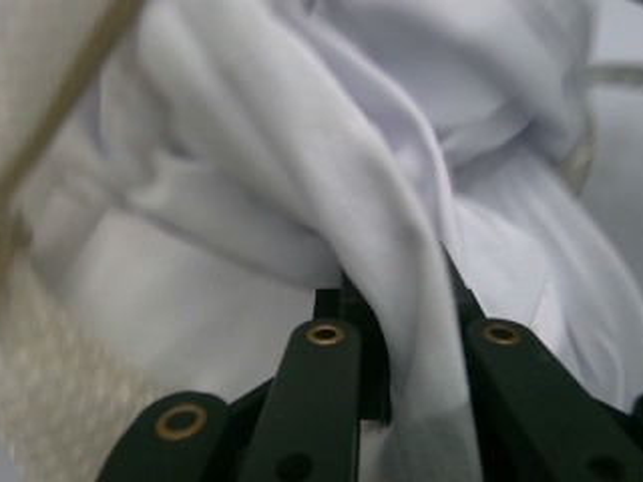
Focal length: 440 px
Input: From the camera, how far is pixel 525,284?
Output: Roughly 5.6 inches.
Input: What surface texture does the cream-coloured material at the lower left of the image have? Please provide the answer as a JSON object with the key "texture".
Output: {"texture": "woven"}
Input: Give me the direct distance from the cloth seen at 320,151 to pixel 117,242.
Output: Straight line: 3.9 inches.
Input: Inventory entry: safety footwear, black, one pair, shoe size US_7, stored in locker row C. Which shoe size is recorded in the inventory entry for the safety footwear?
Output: US_7
Input: Let me know whether pixel 157,246 is farther from the camera than 8 inches. Reply YES or NO.
Output: NO
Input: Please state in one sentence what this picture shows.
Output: The picture shows a dark gripper with a fold of white fabric between its fingers, beside a cream-coloured textured material.
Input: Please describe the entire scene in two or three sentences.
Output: A close view shows loosely folded white fabric filling most of the frame, with part of it lying between the dark fingers of a gripper. The gripper has brass-coloured rings at its joints. A cream, textured material with a brownish edge is visible on the left side.
Input: Depth of the cloth seen at 320,151 from the viewer?
Output: Estimated at 3.5 inches.
